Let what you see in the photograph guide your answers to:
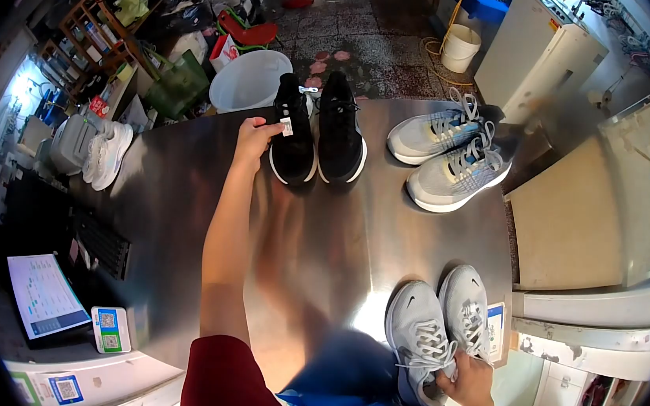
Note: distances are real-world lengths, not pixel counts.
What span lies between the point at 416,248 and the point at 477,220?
52.3cm

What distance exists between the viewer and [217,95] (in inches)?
49.41

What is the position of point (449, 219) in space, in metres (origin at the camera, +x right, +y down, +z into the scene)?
(0.931, 0.135, 1.638)

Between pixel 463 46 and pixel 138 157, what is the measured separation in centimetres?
237.2

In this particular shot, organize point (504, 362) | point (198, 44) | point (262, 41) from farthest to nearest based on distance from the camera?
1. point (262, 41)
2. point (198, 44)
3. point (504, 362)

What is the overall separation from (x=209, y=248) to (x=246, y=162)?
0.509 ft

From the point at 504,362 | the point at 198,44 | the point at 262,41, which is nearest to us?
the point at 504,362

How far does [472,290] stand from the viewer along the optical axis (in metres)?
0.376

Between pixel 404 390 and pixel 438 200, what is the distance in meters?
0.389

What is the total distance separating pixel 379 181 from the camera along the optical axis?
1.725 meters

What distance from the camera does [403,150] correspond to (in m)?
0.483

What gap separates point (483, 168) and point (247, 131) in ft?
1.542

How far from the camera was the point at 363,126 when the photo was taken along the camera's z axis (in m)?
1.680

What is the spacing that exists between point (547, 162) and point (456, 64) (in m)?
1.157

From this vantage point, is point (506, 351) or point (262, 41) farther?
point (262, 41)

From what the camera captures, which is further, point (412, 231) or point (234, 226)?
point (412, 231)

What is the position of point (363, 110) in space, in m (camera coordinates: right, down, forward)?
(0.289, -0.691, 1.705)

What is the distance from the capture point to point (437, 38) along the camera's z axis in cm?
194.4

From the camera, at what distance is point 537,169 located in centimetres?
124.0

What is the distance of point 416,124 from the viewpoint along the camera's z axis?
0.481 m

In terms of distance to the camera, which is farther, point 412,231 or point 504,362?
point 412,231

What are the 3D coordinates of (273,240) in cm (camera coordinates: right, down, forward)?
(-12.4, 9.1, 57.0)

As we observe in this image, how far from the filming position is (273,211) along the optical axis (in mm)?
553
